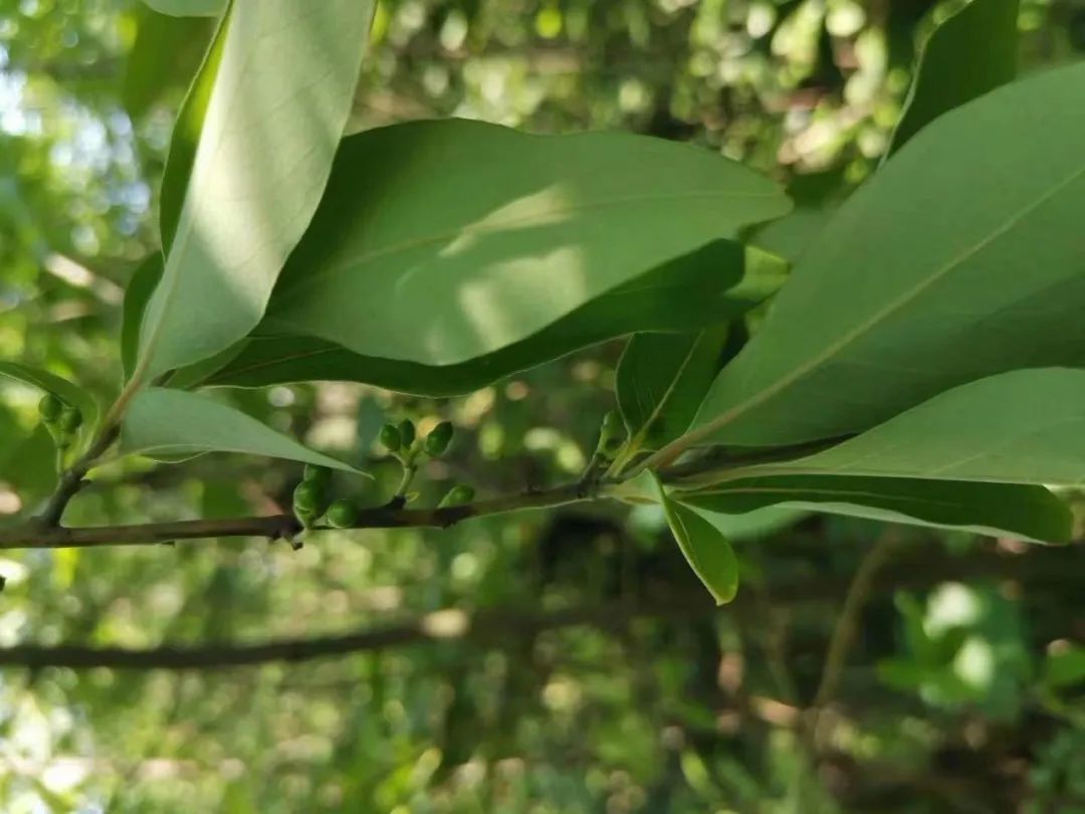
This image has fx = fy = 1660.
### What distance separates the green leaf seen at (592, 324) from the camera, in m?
0.237 m

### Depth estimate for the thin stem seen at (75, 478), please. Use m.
0.243 m

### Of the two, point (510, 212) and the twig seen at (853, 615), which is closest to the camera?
point (510, 212)

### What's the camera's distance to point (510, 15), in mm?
663 mm

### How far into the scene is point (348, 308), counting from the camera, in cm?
22.3 cm

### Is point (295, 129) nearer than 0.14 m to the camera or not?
no

